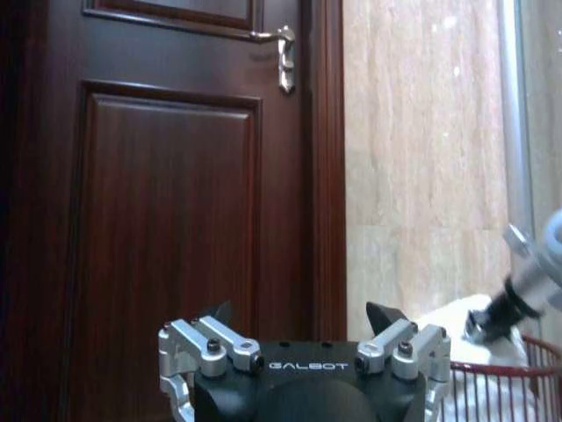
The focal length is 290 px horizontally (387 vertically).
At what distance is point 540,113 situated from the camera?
83.9cm

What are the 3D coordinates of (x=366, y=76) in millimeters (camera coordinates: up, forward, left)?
(259, 721, -200)

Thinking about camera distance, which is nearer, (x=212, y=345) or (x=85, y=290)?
(x=212, y=345)

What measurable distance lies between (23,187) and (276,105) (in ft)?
1.96

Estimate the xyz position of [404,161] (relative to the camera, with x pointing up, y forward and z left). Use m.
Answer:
(0.098, 0.721, -0.296)

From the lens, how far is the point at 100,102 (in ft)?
2.18

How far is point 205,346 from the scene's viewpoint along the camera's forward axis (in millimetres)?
131

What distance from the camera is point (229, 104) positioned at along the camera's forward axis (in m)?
0.74

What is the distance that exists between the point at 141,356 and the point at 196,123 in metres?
0.44

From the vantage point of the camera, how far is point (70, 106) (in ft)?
2.12

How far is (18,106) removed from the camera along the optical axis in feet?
2.01

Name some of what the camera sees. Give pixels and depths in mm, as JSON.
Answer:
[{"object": "hamper", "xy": [509, 387], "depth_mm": 467}]

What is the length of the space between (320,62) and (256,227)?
34.2 centimetres

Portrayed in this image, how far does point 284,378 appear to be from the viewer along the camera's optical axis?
0.376 ft

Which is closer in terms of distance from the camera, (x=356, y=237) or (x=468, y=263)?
(x=356, y=237)

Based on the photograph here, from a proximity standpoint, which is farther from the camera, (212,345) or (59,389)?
(59,389)

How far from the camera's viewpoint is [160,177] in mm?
682

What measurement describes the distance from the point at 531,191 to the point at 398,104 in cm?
40.4
